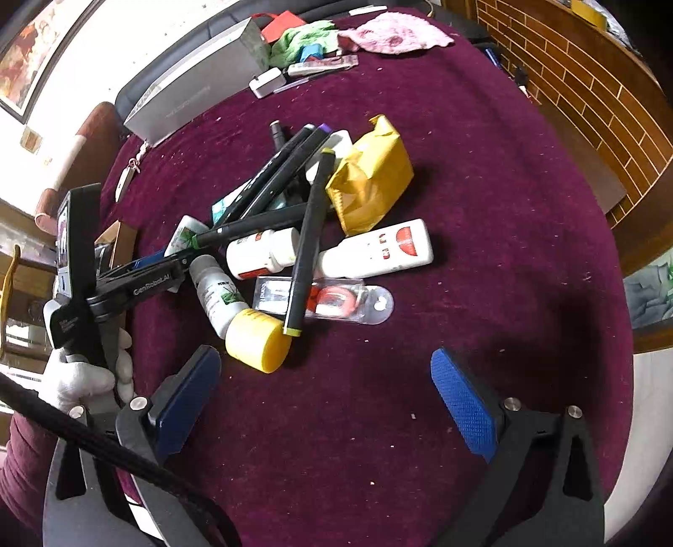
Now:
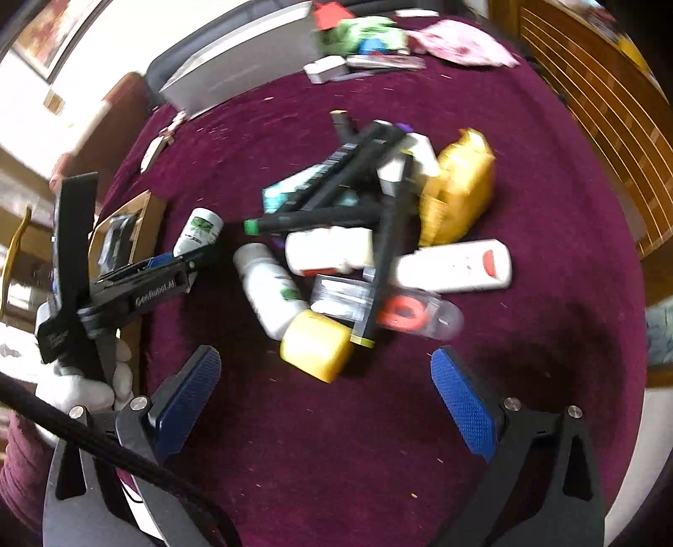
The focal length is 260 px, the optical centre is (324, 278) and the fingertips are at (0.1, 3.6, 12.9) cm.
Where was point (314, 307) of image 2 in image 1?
[255, 306]
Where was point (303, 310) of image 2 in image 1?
[242, 310]
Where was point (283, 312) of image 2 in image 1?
[225, 314]
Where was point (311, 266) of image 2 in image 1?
[246, 269]
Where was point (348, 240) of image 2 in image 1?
[278, 241]
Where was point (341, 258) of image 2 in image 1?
[272, 258]
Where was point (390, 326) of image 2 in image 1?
[320, 315]
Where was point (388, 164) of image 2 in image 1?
[313, 165]
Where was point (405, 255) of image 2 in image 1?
[331, 248]
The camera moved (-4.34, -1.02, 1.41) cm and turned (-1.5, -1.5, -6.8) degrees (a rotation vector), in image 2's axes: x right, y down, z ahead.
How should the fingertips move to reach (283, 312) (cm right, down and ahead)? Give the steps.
In image 1: (225, 314)
Lens distortion: too large to triangulate
Depth ≈ 17.1 cm
Right of the camera = (x - centre x) · depth / focal length = (283 - 324) · 17.1 / 260 = -2.7 cm
Down from the camera = (y - centre y) · depth / focal length = (312 - 278) · 17.1 / 260 = 2.2 cm
From the fingertips = (right, down, depth) - fingertips = (-2.7, 2.2, 17.1) - (0.1, 3.6, 12.9) = (-2.8, -1.4, 4.2) cm
Is that point where the fingertips would close? no
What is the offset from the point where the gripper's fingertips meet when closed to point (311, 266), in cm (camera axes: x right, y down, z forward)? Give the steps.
In image 1: (246, 269)
Lens distortion: small
Without the rotation = (246, 269) rotated by (1.5, 1.5, 6.8) degrees = (255, 254)
Parallax in x = 255 - 311 = -56 px
Pixels from centre = 255 - 324 = -69 px
Depth = (focal length · move right - pixels from centre · move ahead) / parallax = (260 · (-4.34) - (-69) · 1.41) / (-56) = (-1128.4 - (-97.29)) / (-56) = -1031.11 / (-56) = 18.4 cm
Right of the camera = (x - centre x) · depth / focal length = (311 - 324) · 18.4 / 260 = -0.9 cm
Down from the camera = (y - centre y) · depth / focal length = (266 - 278) · 18.4 / 260 = -0.8 cm
From the fingertips = (right, down, depth) - fingertips = (-0.9, -0.8, 18.4) - (0.1, 3.6, 12.9) = (-1.0, -4.4, 5.5) cm
Is that point where the fingertips would close? no
